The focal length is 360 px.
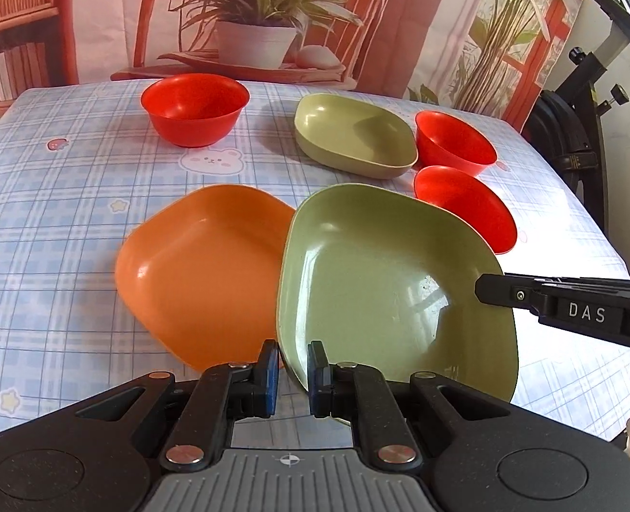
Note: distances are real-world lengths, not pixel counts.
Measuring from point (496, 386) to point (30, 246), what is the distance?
35.9 centimetres

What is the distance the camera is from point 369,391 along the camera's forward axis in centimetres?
8.5

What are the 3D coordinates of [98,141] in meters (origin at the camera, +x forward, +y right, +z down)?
(0.336, -0.240, -0.130)

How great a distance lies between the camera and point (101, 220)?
10.72 inches

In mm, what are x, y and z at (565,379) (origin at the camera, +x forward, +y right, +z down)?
(279, 252, 120)

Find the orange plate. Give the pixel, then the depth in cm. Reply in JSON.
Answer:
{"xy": [206, 275], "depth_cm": 26.1}

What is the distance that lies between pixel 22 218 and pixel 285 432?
0.963ft

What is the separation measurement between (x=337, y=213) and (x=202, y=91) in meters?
0.279

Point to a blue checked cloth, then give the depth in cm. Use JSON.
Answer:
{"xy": [32, 207], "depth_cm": 26.0}

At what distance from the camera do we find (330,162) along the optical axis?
0.369 m

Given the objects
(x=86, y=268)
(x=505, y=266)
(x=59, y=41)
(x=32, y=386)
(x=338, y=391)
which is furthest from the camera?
(x=59, y=41)

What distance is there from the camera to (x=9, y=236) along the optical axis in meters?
0.235

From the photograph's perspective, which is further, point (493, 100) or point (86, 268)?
point (493, 100)

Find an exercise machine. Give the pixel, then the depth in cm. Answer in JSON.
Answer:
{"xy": [586, 130], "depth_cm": 71.2}

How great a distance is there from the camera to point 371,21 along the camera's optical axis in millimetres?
559

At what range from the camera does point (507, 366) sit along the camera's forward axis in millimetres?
179

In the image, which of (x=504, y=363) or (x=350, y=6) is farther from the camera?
(x=350, y=6)

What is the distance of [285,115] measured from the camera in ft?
1.453

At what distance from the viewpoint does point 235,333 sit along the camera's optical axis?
9.37 inches

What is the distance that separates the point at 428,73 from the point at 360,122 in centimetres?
35.3
